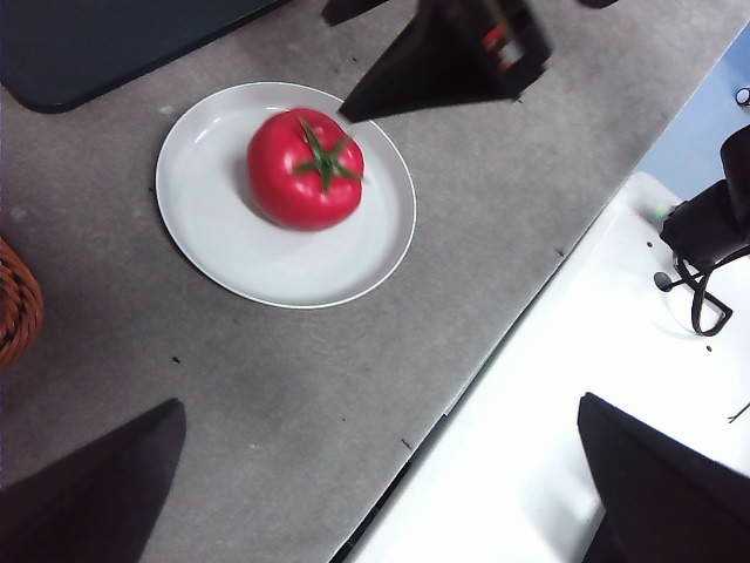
(1) Lateral shift needed to align the end effector with the plate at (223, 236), in centimeters? Use signs: + is left.
Solution: +11.3
